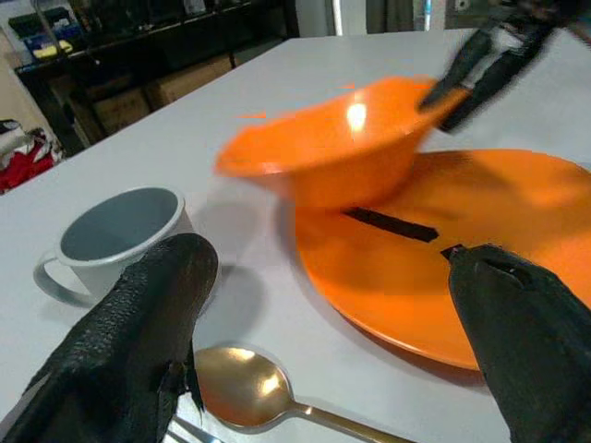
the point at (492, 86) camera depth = 233 mm.
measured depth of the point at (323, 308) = 255 mm.
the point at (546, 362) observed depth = 69 mm.
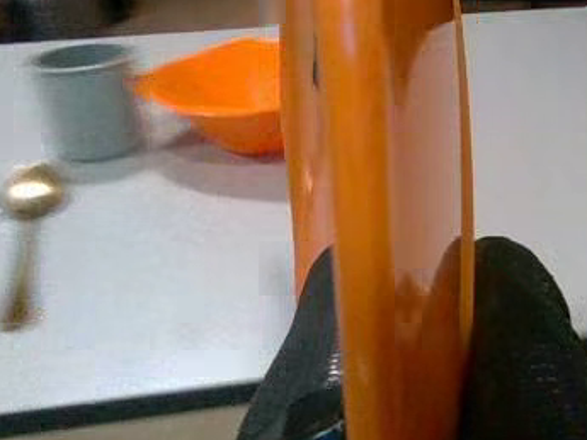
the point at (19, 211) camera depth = 461 mm.
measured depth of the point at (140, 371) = 325 mm.
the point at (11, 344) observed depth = 351 mm.
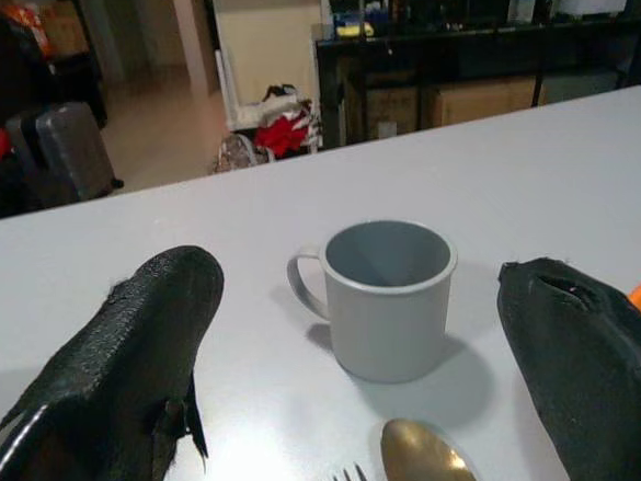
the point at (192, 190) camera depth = 590 mm.
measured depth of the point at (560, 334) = 77 mm.
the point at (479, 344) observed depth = 311 mm.
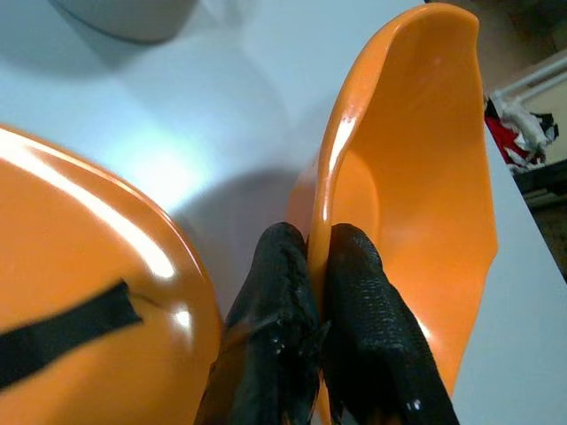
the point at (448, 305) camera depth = 211 mm.
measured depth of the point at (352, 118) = 80 mm.
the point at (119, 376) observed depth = 136 mm.
